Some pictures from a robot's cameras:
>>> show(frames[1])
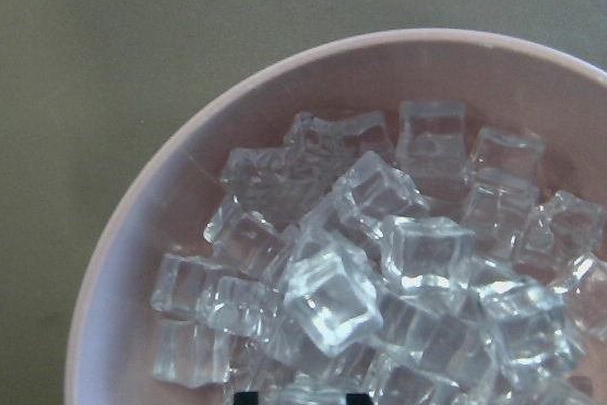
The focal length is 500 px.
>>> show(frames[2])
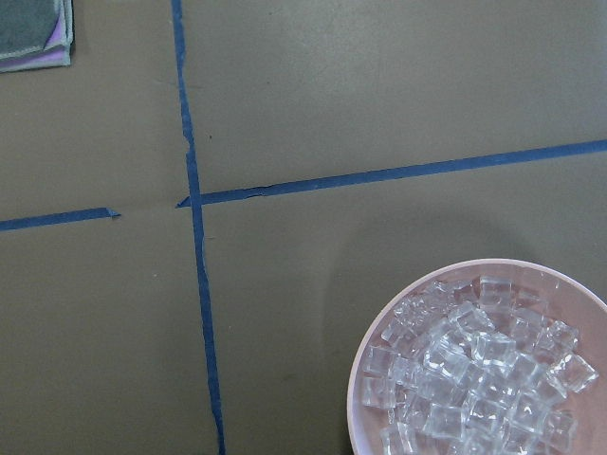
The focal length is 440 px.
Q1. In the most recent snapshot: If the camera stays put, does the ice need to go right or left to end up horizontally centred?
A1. Left.

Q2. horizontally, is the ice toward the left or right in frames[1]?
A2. Left.

